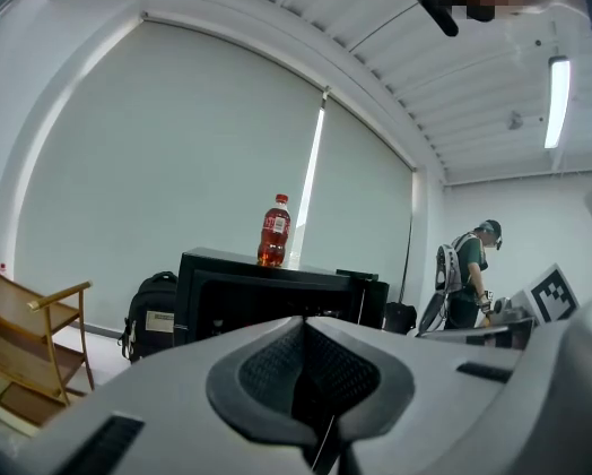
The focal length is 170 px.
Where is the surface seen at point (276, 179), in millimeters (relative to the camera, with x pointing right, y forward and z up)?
(-135, 1110, 391)

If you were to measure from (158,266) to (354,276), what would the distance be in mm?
938

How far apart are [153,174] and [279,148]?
804 millimetres

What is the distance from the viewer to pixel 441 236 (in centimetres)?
236.9

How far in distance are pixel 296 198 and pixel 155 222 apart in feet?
2.881

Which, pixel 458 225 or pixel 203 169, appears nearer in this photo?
pixel 203 169

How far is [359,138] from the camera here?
62.05 inches

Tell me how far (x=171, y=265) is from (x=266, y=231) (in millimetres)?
752

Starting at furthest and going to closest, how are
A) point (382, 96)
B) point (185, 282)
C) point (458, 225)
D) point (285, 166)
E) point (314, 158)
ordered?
point (458, 225)
point (382, 96)
point (314, 158)
point (285, 166)
point (185, 282)

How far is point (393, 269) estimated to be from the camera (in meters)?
1.910

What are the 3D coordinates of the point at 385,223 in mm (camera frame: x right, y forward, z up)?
(1021, 1793, 162)

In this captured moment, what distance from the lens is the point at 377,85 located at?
1.354 m

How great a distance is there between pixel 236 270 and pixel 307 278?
13.1 centimetres

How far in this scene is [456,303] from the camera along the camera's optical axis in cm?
112.1

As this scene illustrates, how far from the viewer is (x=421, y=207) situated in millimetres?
2096

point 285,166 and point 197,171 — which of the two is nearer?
point 197,171

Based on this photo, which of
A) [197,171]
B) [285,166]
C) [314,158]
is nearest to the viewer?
[197,171]

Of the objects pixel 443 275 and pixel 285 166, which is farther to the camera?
pixel 443 275

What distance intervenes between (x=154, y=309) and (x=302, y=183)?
1.144m

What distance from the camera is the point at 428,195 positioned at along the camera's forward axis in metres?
2.052

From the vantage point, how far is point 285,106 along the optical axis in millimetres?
1134

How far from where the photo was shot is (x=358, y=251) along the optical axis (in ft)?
5.024

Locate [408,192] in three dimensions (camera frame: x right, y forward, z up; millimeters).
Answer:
(1630, 2154, 654)
